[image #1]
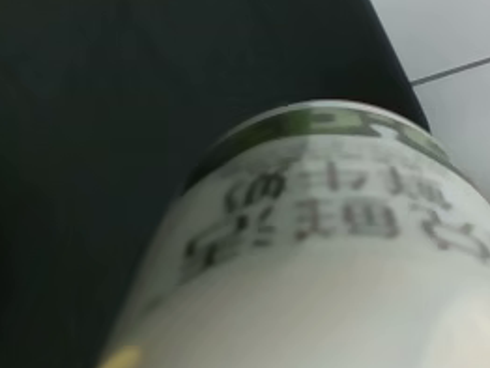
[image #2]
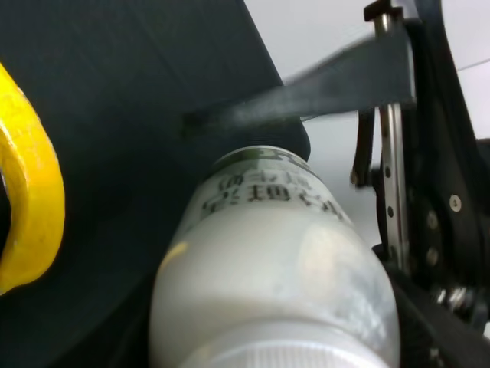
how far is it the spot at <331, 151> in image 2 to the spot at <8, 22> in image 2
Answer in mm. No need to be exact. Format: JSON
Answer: {"value_mm": 488}
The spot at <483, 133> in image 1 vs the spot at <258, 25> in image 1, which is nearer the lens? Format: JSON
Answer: {"value": "spot at <258, 25> in image 1"}
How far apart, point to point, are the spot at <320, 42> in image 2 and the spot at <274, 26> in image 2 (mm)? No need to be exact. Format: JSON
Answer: {"value_mm": 60}
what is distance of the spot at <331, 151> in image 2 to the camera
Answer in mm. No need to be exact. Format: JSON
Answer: {"value_mm": 678}
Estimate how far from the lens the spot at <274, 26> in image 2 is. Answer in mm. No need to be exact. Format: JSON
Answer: {"value_mm": 578}
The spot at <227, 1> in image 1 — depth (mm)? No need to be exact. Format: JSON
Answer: {"value_mm": 452}
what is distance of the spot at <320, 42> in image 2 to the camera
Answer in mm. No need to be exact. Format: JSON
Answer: {"value_mm": 578}
